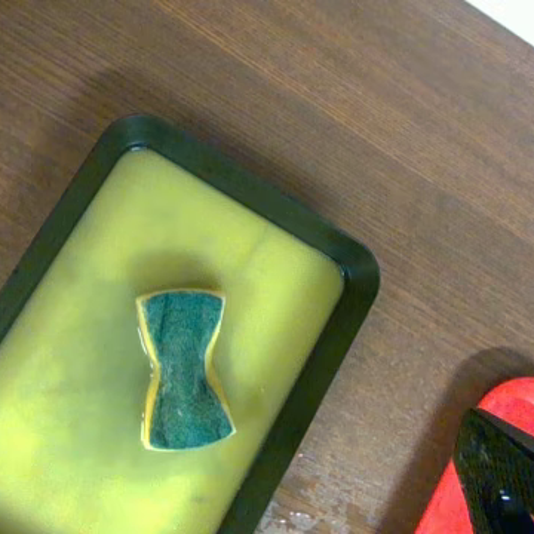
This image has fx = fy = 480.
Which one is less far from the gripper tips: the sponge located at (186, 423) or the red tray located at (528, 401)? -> sponge
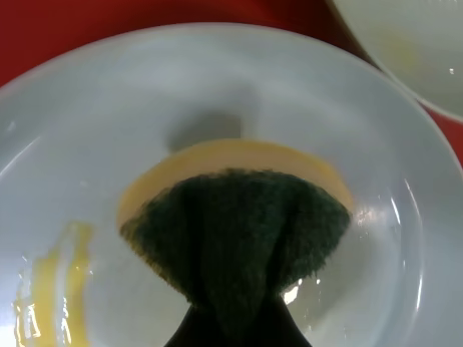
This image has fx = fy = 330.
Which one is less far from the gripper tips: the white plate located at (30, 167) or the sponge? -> sponge
